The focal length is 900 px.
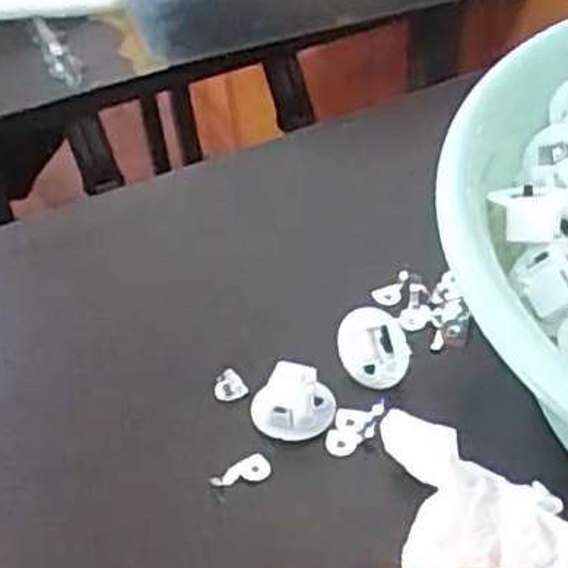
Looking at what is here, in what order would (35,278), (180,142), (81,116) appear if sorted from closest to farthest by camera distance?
1. (35,278)
2. (81,116)
3. (180,142)

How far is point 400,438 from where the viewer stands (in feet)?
1.08

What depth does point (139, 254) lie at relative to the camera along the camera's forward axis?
0.44 m

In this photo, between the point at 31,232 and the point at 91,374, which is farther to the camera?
the point at 31,232

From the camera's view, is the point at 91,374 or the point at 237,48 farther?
the point at 237,48

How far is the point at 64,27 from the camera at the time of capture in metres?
0.62

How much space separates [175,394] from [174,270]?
7.3cm

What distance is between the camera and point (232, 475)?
342 millimetres

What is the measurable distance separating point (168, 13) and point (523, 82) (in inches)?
10.54

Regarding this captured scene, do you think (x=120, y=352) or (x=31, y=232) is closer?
(x=120, y=352)

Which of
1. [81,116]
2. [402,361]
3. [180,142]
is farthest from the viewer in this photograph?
[180,142]

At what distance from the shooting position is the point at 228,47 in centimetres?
60.1

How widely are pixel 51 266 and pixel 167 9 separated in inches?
7.79

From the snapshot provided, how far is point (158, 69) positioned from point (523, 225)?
1.078 ft

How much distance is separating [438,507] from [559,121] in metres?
0.16

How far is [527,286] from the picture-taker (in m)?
0.29

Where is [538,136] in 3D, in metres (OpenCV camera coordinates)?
(0.101, -0.059, 0.355)

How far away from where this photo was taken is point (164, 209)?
46.2 cm

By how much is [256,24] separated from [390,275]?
0.24 metres

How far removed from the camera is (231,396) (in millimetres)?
372

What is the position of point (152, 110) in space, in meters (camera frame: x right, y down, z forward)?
(-0.084, -0.112, 0.610)

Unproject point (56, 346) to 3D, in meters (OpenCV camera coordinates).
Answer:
(-0.098, 0.028, 0.403)

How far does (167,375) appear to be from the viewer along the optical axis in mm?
387
